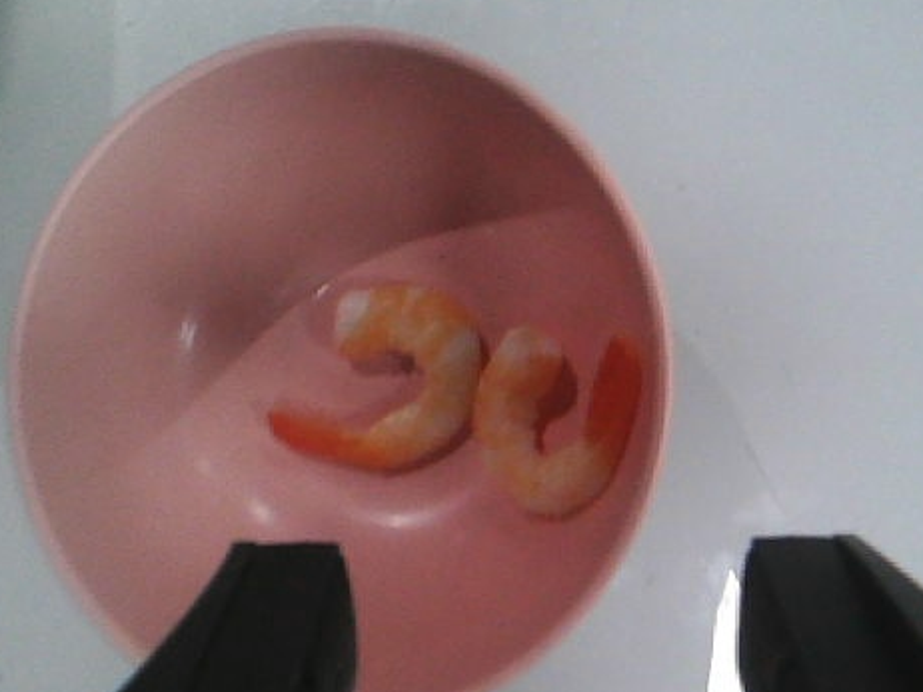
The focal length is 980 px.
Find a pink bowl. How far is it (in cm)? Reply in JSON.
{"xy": [310, 161], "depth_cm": 22.4}
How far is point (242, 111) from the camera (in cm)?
20.9
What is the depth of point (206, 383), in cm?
24.2
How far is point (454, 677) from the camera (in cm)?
19.6
